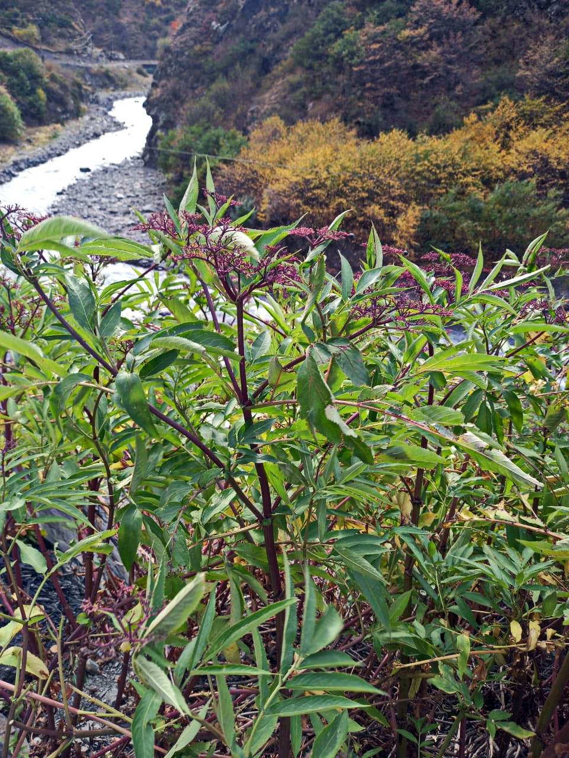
Could you check if the green serrated leaf @ x=310, y=705 is closer to the camera than 1000 mm? True or false?
true
Find the depth of pixel x=151, y=361.
approximately 721 mm
How far is the purple flower cluster @ x=227, y=253 from me, looking through this camera?
approximately 723 mm
Distance of the purple flower cluster @ x=227, y=253 relative to the green serrated leaf @ x=310, y=705?
approximately 496 mm
Pixel x=37, y=240 is how far from the camera?
approximately 686 mm
What's the distance to pixel x=257, y=265 from the camera position?
approximately 725 mm
Judging from the image, how far is pixel x=151, y=361 from pixel x=257, y=265?
approximately 161 mm
